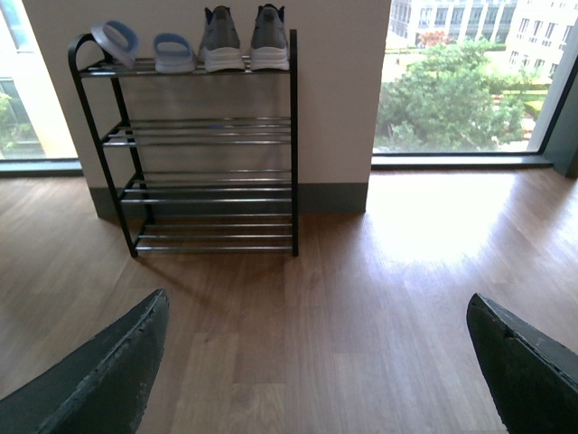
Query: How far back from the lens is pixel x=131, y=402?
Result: ~3.1 in
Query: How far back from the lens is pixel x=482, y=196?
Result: ~55.8 in
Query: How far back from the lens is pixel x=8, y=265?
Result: ~43.8 in
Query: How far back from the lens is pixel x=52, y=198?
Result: ~57.2 in
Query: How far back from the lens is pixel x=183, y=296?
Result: ~39.0 in
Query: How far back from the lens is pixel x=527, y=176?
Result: ~61.6 in
